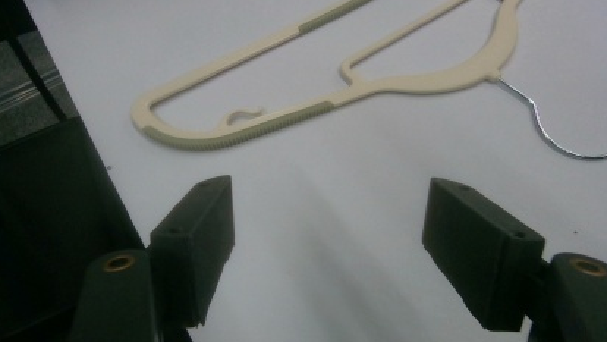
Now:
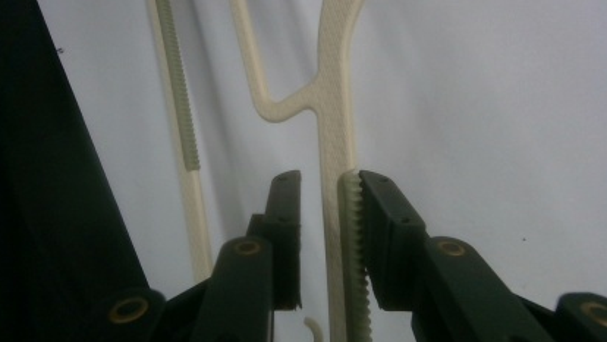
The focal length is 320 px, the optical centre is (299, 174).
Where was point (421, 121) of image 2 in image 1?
[430, 153]
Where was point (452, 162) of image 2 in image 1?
[472, 181]
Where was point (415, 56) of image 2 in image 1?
[405, 106]
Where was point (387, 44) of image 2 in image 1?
[379, 103]
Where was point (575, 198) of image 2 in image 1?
[606, 187]
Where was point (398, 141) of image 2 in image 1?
[416, 175]
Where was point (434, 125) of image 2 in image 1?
[443, 154]
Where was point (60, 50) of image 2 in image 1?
[109, 168]
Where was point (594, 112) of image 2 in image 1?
[579, 113]
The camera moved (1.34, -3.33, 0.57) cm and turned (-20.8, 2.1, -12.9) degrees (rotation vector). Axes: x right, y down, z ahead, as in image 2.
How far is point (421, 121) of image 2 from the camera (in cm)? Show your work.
In image 1: (430, 153)
Lens distortion: small
With the camera's turn undone = (430, 153) rotated by (20.8, -2.1, 12.9) degrees = (441, 62)
Shift in y = 62 - 121 = -59 px
Pixels from centre = 62 - 174 = -112 px
Depth = (focal length * move down - pixels from centre * move ahead) / shift = (320 * (-3.33) - (-112) * 0.57) / (-59) = (-1065.6 - (-63.84)) / (-59) = -1001.76 / (-59) = 17.0 cm
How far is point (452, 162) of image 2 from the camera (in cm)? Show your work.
In image 1: (472, 181)
Lens distortion: small
With the camera's turn undone = (472, 181) rotated by (20.8, -2.1, 12.9) degrees = (470, 102)
Shift in y = 102 - 162 = -60 px
Pixels from centre = 102 - 174 = -72 px
Depth = (focal length * move down - pixels from centre * move ahead) / shift = (320 * (-3.33) - (-72) * 0.57) / (-60) = (-1065.6 - (-41.04)) / (-60) = -1024.56 / (-60) = 17.1 cm
